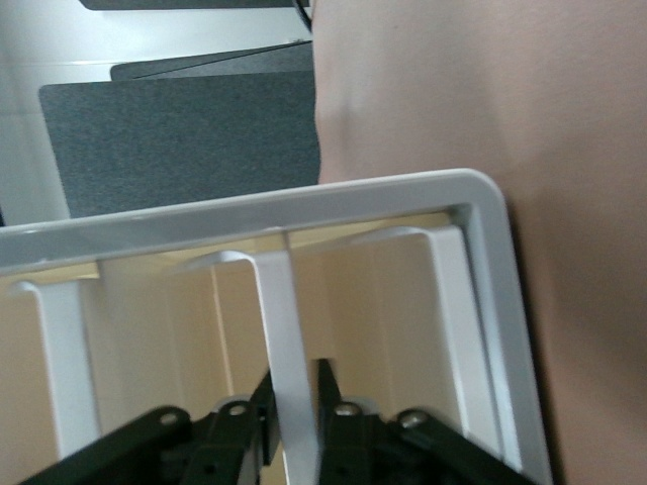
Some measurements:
the point at [321, 347] behind the drawer @ [288, 323] (depth): 0.060 m
estimated depth of the point at [489, 445]: 0.136 m
more remote of the point at [525, 414] and the point at [566, 117]: the point at [525, 414]
